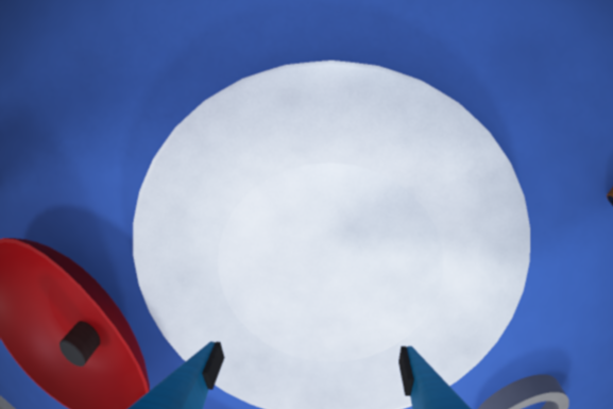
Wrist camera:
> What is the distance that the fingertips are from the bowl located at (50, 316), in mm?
283 millimetres
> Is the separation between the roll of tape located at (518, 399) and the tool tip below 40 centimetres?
yes
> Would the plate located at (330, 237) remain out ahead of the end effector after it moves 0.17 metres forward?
no
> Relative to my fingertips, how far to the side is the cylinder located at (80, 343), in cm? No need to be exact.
left 20 centimetres
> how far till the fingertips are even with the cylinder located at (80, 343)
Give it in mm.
65 millimetres
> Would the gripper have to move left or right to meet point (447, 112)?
right
